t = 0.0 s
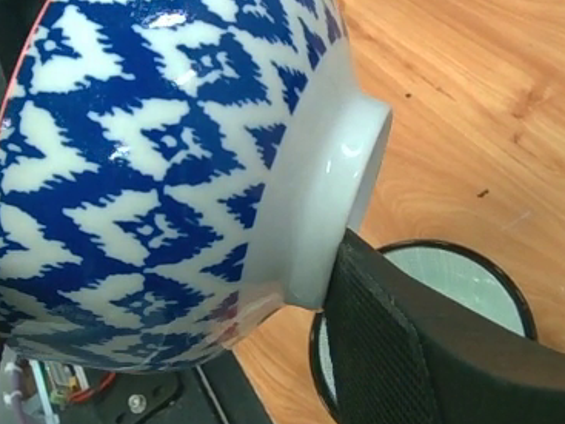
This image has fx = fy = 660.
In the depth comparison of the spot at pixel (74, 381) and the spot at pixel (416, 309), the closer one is the spot at pixel (416, 309).
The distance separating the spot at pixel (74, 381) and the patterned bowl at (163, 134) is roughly 0.480 m.
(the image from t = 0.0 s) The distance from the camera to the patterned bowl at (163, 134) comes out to 0.107 m.
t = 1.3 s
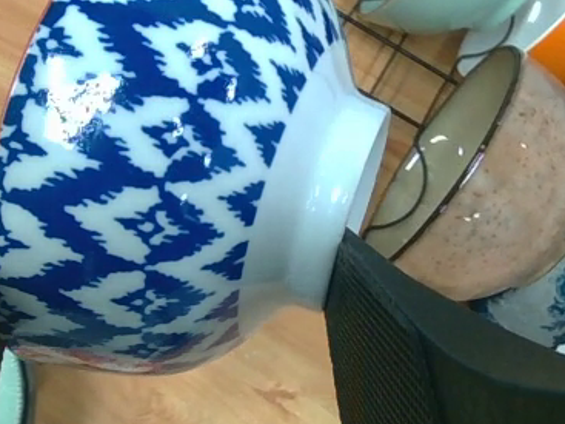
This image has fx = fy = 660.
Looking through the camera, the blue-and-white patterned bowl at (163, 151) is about 0.108 m away.
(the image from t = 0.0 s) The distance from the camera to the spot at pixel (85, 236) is 0.109 m.
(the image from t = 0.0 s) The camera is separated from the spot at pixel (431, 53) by 0.561 m.
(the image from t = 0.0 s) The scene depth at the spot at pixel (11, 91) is 0.103 m.
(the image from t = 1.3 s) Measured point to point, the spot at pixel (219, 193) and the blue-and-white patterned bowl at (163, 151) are 0.012 m apart.
